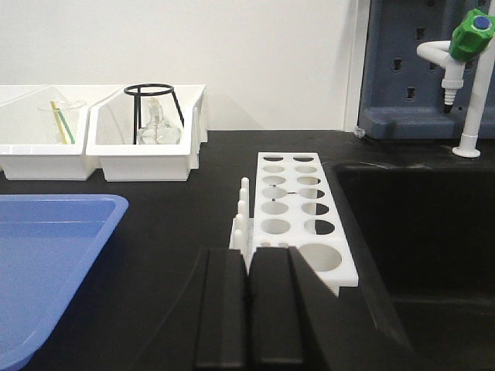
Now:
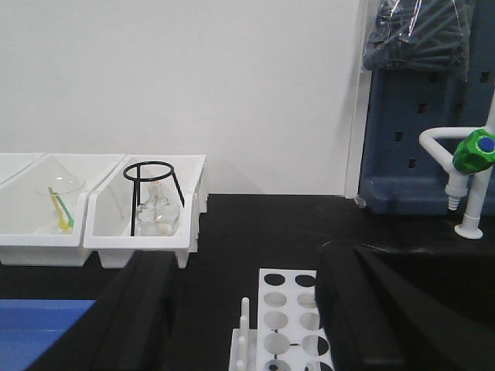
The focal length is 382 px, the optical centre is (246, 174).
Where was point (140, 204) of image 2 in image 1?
[141, 126]
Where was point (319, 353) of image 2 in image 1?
[316, 198]
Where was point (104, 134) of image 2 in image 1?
[105, 69]
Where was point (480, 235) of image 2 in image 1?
[478, 154]
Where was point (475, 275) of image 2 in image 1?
[472, 190]
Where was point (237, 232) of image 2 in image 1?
[238, 156]
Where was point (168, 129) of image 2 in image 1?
[167, 62]
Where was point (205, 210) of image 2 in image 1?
[205, 140]
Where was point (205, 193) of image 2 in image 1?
[205, 124]
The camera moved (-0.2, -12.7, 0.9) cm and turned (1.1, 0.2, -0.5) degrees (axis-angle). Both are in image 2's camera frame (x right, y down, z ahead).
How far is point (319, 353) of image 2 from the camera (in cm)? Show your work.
Same point in image 1: (316, 198)
Lens distortion: small
With the camera's turn undone = (316, 198) rotated by (-1.1, -0.2, 0.5) degrees = (314, 206)
Shift in y = 206 - 353 = -147 px
Pixels from centre = 206 - 174 = 32 px
Depth = (focal length * move down - pixels from centre * move ahead) / shift = (382 * (-12.7) - 32 * 0.9) / (-147) = (-4851.4 - 28.8) / (-147) = -4880.2 / (-147) = 33.2 cm
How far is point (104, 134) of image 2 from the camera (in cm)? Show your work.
Same point in image 1: (105, 69)
Lens distortion: small
With the camera's turn undone = (105, 69) rotated by (-1.1, -0.2, 0.5) degrees = (105, 75)
Shift in y = 75 - 134 = -59 px
Pixels from centre = 75 - 174 = -99 px
Depth = (focal length * move down - pixels from centre * move ahead) / shift = (382 * (-12.7) - (-99) * 0.9) / (-59) = (-4851.4 - (-89.1)) / (-59) = -4762.3 / (-59) = 80.7 cm
